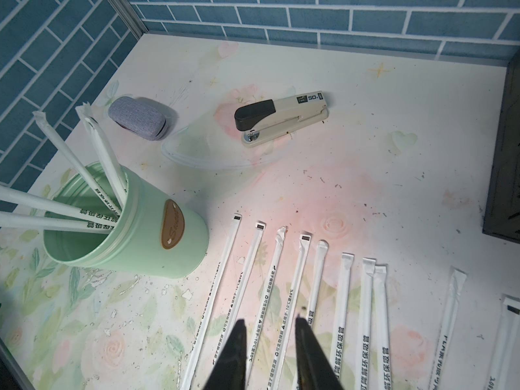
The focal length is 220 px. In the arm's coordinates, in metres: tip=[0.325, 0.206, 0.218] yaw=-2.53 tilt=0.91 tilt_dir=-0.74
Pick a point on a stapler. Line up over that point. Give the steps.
Stapler: pixel (265, 119)
Where the gripper would land: (308, 314)
Error right in the picture ≈ -0.045 m
Error up in the picture ≈ 0.263 m
Picture right, in the arm's axes = (cos(yaw), sin(yaw)) = (cos(-2.53), sin(-2.53)) = (-0.819, -0.574)
Picture up, in the arm's axes = (-sin(yaw), cos(yaw)) = (0.574, -0.819)
Move = error right × picture right + error up × picture up = -0.045 × (-0.819, -0.574) + 0.263 × (0.574, -0.819) = (0.188, -0.190) m
Goal = tip + move = (0.325, 0.206) + (0.188, -0.190) = (0.513, 0.016) m
Distance to move = √(0.188² + (-0.190)²) = 0.267 m
Lined up before moving (within 0.02 m)? 0.267 ≥ 0.02, so no
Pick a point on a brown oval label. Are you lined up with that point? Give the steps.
Brown oval label: pixel (172, 234)
Where the gripper would land: (308, 314)
Error right in the picture ≈ -0.151 m
Error up in the picture ≈ 0.080 m
Picture right, in the arm's axes = (cos(yaw), sin(yaw)) = (cos(-2.53), sin(-2.53)) = (-0.819, -0.574)
Picture up, in the arm's axes = (-sin(yaw), cos(yaw)) = (0.574, -0.819)
Move = error right × picture right + error up × picture up = -0.151 × (-0.819, -0.574) + 0.080 × (0.574, -0.819) = (0.170, 0.021) m
Goal = tip + move = (0.325, 0.206) + (0.170, 0.021) = (0.495, 0.227) m
Distance to move = √(0.170² + 0.021²) = 0.171 m
Lined up (within 0.02 m)? 0.171 ≥ 0.02, so no
